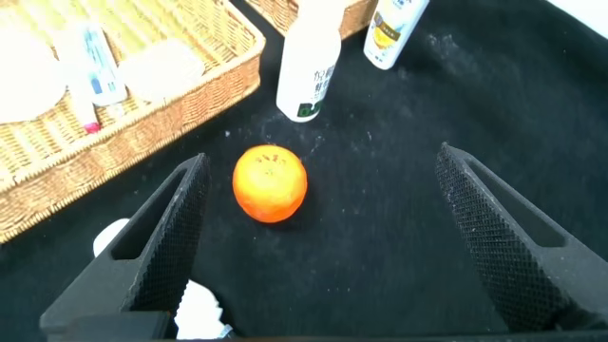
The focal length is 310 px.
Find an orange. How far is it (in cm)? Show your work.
Pixel: (269, 177)
Edge pixels: (270, 145), (270, 222)
Apparent size = 222 - 145 = 77 px
Physical size ≈ 7.3 cm
Depth = focal length · physical size / apparent size = 310 · 7.3 / 77 = 29.4 cm
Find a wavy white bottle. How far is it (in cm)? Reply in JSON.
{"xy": [313, 41], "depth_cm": 29.6}
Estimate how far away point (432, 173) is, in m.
0.385
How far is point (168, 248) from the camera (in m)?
0.085
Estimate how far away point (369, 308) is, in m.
0.300
